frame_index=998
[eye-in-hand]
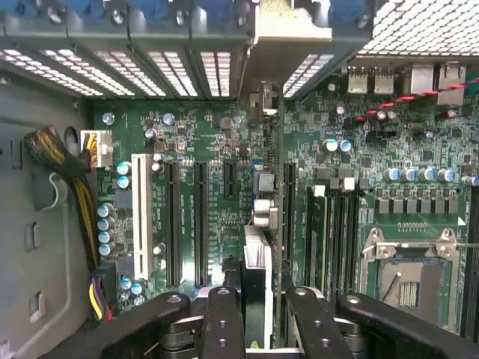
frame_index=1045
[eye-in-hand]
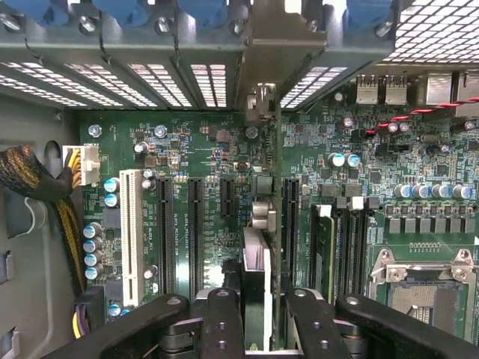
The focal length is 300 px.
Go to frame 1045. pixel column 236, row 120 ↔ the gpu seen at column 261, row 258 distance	3.8 inches.
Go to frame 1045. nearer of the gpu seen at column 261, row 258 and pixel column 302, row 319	Pixel column 302, row 319.
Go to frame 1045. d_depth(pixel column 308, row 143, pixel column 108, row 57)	4.1 inches.
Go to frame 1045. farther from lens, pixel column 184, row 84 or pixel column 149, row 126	Pixel column 149, row 126.
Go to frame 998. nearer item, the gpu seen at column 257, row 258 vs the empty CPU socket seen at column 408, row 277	The gpu.
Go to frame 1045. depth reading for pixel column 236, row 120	7.5 inches.
